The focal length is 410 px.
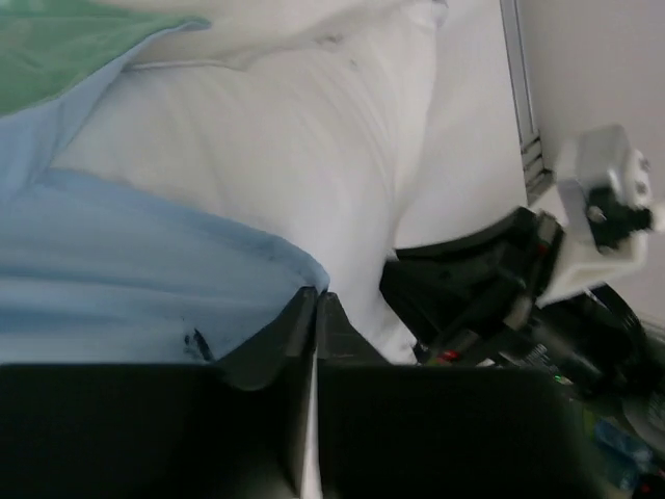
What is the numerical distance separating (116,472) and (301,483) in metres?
0.065

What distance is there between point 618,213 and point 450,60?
353 millimetres

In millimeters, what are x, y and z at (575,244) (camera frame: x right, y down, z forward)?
(125, -4, 208)

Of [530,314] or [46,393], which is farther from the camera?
[530,314]

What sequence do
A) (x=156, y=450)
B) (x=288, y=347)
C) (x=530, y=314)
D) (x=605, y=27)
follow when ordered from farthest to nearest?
(x=605, y=27)
(x=530, y=314)
(x=288, y=347)
(x=156, y=450)

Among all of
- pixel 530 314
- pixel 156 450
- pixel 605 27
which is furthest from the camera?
pixel 605 27

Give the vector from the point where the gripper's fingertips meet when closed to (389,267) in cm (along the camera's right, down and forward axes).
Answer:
(4.4, -0.7, 12.7)

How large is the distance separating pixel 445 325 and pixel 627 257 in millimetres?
106

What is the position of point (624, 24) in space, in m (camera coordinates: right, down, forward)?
(0.347, -0.272, 0.480)

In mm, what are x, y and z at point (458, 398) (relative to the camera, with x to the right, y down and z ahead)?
(10, 12, 33)

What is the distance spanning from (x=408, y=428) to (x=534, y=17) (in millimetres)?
670

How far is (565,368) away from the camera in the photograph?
0.740ft

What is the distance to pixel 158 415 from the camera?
3.2 centimetres

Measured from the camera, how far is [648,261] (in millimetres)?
643

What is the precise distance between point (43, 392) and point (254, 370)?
46 mm

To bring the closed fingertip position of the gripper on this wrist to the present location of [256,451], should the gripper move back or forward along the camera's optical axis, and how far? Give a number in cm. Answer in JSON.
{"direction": "back", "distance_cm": 9.5}

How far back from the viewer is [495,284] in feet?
0.711

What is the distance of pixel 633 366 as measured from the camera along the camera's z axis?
212mm

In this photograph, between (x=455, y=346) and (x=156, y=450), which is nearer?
(x=156, y=450)

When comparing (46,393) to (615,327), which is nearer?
(46,393)

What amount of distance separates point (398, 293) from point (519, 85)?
43.4 centimetres

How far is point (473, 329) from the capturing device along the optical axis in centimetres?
23.7

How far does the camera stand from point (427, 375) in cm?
3.4

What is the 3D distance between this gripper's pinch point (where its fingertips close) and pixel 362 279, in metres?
0.147

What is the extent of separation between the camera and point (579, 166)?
0.180 meters

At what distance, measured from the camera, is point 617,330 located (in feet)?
0.740

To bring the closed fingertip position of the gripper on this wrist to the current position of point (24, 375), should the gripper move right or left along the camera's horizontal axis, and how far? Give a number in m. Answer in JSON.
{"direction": "left", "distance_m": 0.020}
